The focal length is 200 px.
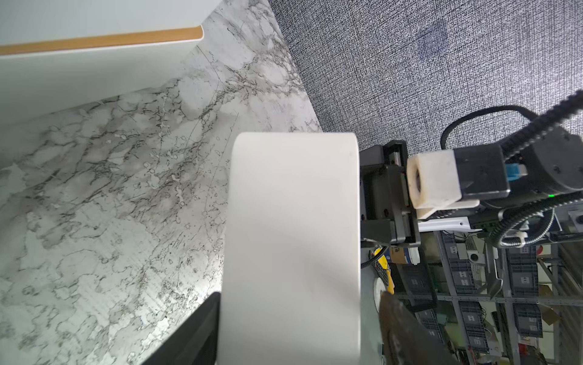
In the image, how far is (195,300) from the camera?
0.775 feet

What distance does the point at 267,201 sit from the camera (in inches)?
3.17

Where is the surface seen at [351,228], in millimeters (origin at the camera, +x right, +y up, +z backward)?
(21, -15, -79)

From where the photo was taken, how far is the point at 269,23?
515mm

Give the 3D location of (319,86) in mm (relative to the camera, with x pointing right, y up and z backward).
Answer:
(73, 307, -670)

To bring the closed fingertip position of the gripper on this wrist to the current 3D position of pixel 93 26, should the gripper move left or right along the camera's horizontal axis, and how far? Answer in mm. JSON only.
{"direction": "left", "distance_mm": 115}

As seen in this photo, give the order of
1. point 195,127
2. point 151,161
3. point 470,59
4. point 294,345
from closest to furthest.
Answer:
point 294,345 → point 151,161 → point 195,127 → point 470,59

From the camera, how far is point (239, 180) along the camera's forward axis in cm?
8.2

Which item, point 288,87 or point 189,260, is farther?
point 288,87

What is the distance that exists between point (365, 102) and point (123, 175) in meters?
0.635

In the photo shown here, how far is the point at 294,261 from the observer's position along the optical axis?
0.254ft

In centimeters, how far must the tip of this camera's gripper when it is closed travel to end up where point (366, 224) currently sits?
11.5

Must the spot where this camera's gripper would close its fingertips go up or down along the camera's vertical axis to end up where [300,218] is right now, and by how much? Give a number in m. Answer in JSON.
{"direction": "up", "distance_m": 0.039}

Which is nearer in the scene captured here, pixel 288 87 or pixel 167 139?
pixel 167 139

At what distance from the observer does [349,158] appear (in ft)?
0.271

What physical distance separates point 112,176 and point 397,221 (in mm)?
268

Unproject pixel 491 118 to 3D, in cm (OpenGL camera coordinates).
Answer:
(51.7, 16.9, -54.1)

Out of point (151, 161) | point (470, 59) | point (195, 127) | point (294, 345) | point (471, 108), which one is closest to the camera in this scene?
point (294, 345)

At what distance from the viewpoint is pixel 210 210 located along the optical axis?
0.275m

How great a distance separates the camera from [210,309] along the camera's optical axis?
0.079 metres

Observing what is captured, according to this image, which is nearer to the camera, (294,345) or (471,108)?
(294,345)

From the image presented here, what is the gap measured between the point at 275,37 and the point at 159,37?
0.455m

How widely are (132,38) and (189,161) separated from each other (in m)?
0.140

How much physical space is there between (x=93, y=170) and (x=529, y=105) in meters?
0.858

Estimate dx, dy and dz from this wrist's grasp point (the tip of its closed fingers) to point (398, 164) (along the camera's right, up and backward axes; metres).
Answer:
(0.092, 0.069, -0.091)

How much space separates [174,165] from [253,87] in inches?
9.41

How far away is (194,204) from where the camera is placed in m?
0.258
